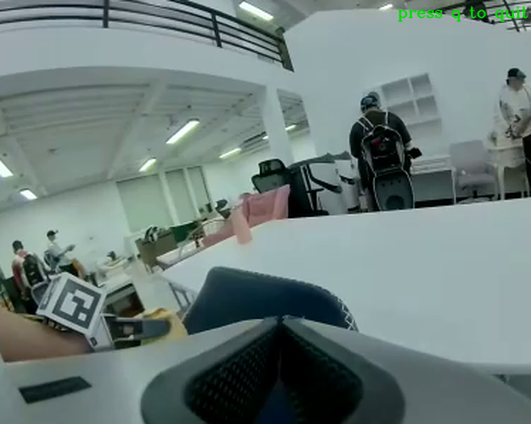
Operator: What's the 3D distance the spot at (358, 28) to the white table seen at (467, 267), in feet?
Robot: 13.0
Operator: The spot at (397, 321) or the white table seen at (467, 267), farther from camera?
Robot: white table seen at (467, 267)
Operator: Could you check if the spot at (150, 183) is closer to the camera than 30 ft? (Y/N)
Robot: Y
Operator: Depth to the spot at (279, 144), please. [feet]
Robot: 10.3
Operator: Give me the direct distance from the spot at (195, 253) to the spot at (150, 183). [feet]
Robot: 13.8
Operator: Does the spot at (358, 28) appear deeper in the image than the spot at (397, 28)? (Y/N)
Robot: Y
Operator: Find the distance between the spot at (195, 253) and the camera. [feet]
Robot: 6.6
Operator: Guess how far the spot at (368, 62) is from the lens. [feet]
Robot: 8.7
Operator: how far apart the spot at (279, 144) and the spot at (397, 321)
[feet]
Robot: 10.3
